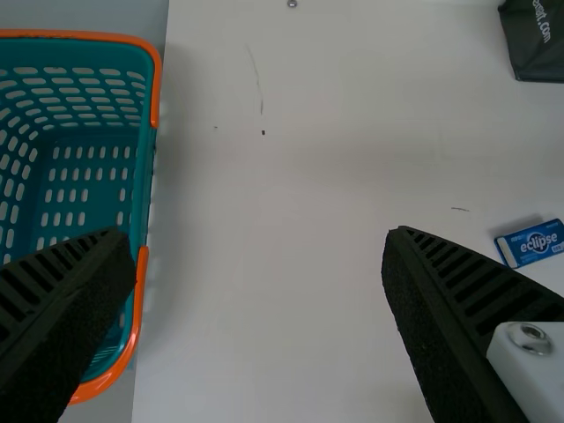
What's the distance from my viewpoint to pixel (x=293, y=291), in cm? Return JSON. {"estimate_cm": 37}
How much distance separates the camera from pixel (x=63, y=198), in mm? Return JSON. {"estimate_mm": 514}
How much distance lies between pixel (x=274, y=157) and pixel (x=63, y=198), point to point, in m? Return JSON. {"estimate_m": 0.34}
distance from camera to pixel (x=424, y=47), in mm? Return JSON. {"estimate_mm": 479}
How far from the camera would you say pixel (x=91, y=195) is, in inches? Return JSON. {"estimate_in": 20}
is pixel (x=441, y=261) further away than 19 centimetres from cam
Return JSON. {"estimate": false}
